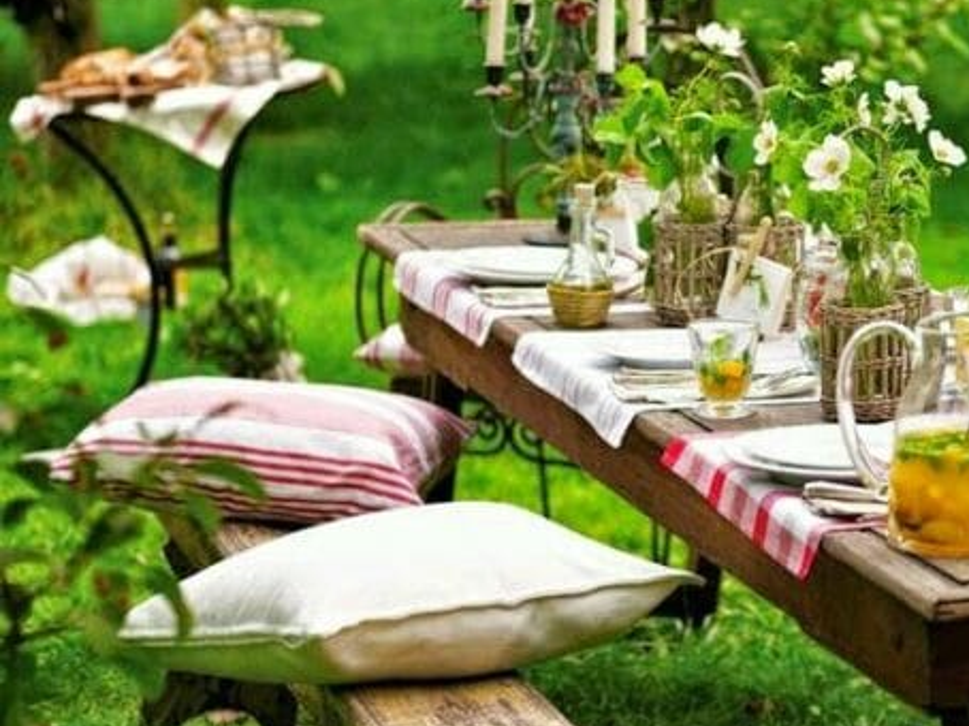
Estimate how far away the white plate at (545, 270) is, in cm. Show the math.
Edge pixels: (452, 264), (643, 270)
Physical size ≈ 27.3 cm
Apparent size = √((643 − 452)² + (270 − 264)²) = 191 px
Focal length ≈ 3010 px
Distance from the camera = focal length × physical size ÷ apparent size = 3010 × 27.3 ÷ 191 = 430.2 cm
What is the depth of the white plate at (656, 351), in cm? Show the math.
Edge pixels: (611, 351), (691, 349)
Physical size ≈ 9.6 cm
Apparent size = √((691 − 611)² + (351 − 349)²) = 80 px
Distance from the camera = focal length × physical size ÷ apparent size = 3010 × 9.6 ÷ 80 = 361.2 cm
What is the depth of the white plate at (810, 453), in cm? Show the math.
Edge pixels: (730, 454), (891, 451)
Physical size ≈ 16.4 cm
Apparent size = √((891 − 730)² + (454 − 451)²) = 161 px
Distance from the camera = focal length × physical size ÷ apparent size = 3010 × 16.4 ÷ 161 = 306.6 cm
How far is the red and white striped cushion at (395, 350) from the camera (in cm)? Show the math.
Edge pixels: (386, 327), (419, 377)
Physical size ≈ 10.0 cm
Apparent size = √((419 − 386)² + (377 − 327)²) = 60 px
Distance from the camera = focal length × physical size ÷ apparent size = 3010 × 10.0 ÷ 60 = 501.7 cm
